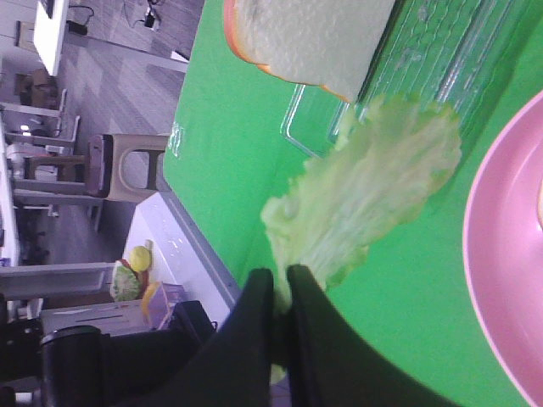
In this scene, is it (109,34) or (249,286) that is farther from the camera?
(109,34)

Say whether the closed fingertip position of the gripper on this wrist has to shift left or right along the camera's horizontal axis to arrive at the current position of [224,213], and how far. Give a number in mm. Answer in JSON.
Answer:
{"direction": "left", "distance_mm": 59}

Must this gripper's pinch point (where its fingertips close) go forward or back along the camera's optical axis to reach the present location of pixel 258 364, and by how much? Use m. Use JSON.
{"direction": "back", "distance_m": 0.048}

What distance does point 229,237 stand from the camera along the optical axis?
1.707 ft

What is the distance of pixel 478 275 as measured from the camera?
0.824ft

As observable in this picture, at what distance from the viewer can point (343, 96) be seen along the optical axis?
35.5 cm

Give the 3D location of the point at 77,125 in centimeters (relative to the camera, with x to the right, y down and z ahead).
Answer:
(-179.3, -57.2, 395.5)

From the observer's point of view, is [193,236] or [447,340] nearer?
[447,340]

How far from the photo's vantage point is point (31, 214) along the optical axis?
186.83 inches

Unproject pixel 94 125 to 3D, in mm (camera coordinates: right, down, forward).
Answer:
(-1464, -519, 3535)

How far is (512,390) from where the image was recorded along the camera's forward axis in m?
0.258

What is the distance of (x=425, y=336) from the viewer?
1.005ft

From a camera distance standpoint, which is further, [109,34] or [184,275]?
[109,34]

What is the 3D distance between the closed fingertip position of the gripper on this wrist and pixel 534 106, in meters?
0.194

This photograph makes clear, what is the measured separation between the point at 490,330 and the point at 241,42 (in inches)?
9.56

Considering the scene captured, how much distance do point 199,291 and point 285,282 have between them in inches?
39.87

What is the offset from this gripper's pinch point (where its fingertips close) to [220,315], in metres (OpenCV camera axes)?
(-0.122, 0.273, 0.895)

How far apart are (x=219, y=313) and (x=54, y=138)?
12.290ft

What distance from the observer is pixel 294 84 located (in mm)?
442

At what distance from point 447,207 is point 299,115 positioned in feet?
0.603

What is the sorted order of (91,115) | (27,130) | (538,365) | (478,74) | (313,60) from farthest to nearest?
1. (27,130)
2. (91,115)
3. (313,60)
4. (478,74)
5. (538,365)

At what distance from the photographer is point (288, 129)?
1.454ft

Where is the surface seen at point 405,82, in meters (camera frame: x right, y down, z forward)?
(0.105, -0.082, 0.333)

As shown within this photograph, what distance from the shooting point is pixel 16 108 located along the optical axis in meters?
4.358

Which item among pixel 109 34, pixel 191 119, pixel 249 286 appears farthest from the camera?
pixel 109 34

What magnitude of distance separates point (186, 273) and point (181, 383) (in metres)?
1.098

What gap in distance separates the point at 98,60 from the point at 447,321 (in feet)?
12.343
